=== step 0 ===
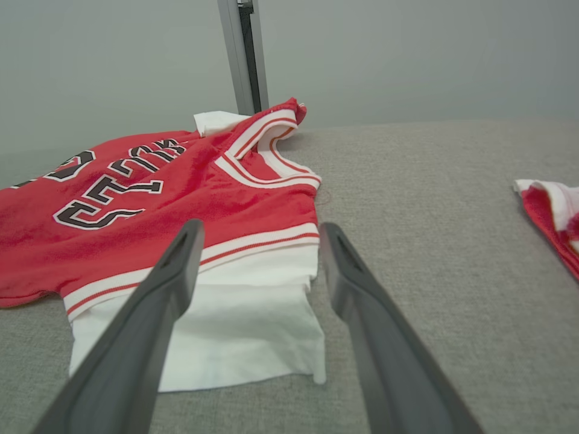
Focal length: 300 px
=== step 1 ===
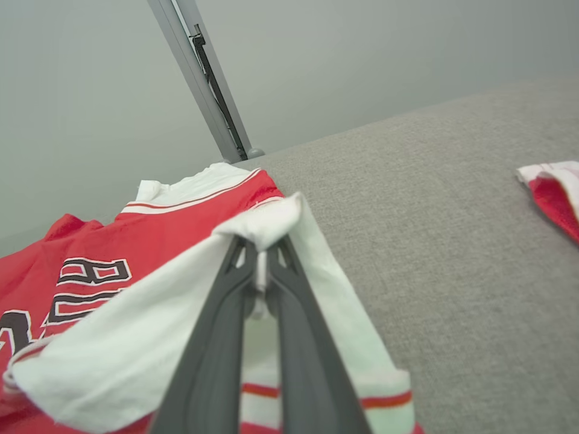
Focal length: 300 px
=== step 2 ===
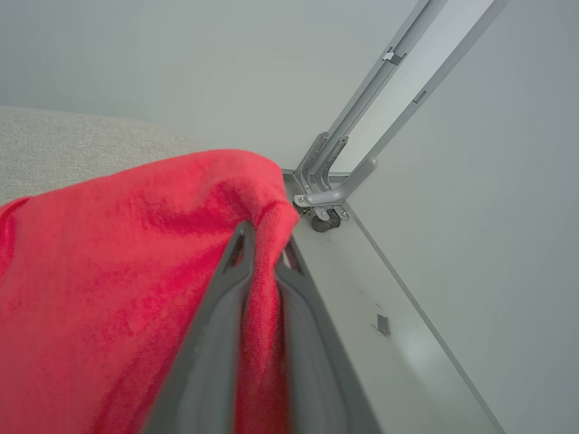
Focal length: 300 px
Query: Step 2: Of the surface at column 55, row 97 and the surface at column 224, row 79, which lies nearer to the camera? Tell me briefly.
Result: Should be the surface at column 55, row 97.
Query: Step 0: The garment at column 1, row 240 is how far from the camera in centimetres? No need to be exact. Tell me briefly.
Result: Roughly 20 centimetres.
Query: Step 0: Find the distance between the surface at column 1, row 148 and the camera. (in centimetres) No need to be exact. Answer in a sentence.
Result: The surface at column 1, row 148 sits about 74 centimetres away.
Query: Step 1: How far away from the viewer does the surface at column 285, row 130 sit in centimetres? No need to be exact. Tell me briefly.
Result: 64 centimetres from the camera.
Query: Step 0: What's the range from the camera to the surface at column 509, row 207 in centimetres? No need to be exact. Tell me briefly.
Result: 22 centimetres from the camera.
